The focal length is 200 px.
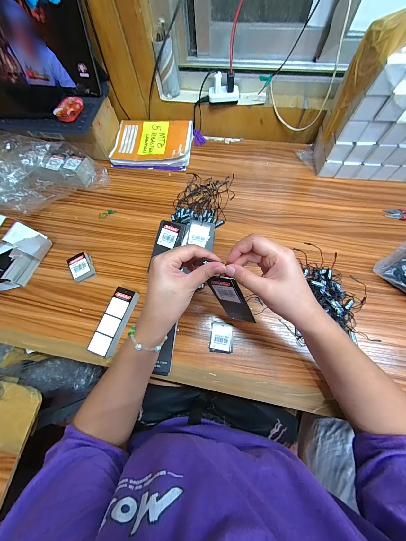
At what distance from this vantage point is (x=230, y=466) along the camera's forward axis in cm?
23.6

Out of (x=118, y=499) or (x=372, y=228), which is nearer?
(x=118, y=499)

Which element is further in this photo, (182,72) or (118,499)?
(182,72)

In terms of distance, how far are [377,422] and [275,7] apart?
744mm

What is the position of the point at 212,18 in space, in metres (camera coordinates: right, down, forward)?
(0.021, -0.544, 0.438)

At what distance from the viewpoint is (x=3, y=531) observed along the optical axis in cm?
18.1

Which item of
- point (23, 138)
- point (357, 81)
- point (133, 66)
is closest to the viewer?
point (357, 81)

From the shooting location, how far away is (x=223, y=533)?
0.511 ft

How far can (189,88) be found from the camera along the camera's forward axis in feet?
1.748

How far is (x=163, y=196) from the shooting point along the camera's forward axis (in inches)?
19.81

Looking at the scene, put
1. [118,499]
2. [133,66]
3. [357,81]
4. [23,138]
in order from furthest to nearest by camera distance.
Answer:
[133,66]
[23,138]
[357,81]
[118,499]

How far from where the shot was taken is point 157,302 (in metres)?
0.228

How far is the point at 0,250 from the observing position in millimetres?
387

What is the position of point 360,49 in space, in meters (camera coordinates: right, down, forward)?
(0.278, -0.391, 0.360)

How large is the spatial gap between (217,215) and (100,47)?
43.7cm

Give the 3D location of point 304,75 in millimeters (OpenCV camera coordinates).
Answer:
(245, -470, 491)

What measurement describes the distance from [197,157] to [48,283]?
46.6cm

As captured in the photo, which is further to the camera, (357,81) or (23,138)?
(23,138)

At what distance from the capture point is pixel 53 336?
39.2cm

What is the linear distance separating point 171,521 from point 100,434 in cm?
14.3

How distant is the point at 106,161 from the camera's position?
0.537 meters

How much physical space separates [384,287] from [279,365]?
0.259m

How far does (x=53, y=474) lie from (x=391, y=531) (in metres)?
0.322
